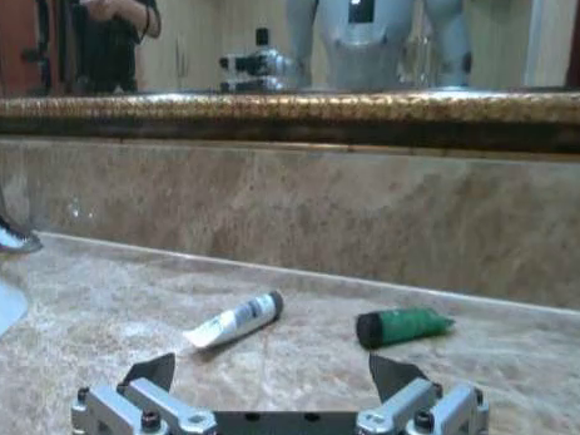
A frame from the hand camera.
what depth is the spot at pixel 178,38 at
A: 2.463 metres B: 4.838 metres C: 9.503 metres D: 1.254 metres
A: 2.463 metres
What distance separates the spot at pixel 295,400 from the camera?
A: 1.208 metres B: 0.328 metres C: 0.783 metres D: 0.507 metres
B: 0.328 metres
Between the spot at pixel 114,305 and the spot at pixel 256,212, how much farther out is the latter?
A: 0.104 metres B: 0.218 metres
A: 0.104 metres
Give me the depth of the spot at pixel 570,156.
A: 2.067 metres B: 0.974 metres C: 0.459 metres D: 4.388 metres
C: 0.459 metres
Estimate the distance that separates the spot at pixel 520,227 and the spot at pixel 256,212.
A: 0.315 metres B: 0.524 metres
A: 0.315 metres
